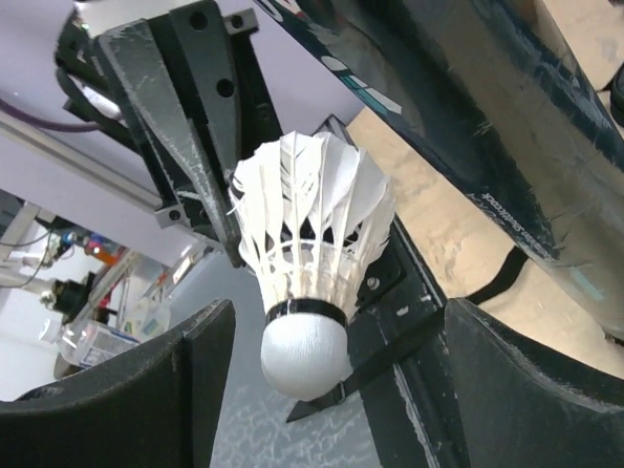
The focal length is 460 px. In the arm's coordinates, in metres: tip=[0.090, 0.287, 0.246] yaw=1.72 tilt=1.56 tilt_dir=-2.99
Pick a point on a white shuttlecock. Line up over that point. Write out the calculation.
White shuttlecock: at (312, 198)
Where the gripper would land: (339, 305)
Offset right in the picture ≈ 0.008 m (measured parallel to the ground, though from here the point appears left of the landing spot)
Offset up in the picture ≈ 0.028 m
Picture right, in the arm's axes = (cos(yaw), sin(yaw)) = (cos(1.72), sin(1.72)) = (-0.149, 0.989)
Picture up, in the arm's axes = (-sin(yaw), cos(yaw)) = (-0.989, -0.149)
Move = offset right × picture right + offset up × picture up = 0.008 × (-0.149, 0.989) + 0.028 × (-0.989, -0.149) = (-0.029, 0.004) m
Target = tip + move = (0.090, 0.287) + (-0.029, 0.004) = (0.061, 0.291) m
Length of the move = √((-0.029)² + 0.004²) = 0.029 m
Lined up before moving (within 0.02 m)? 0.029 ≥ 0.02, so no
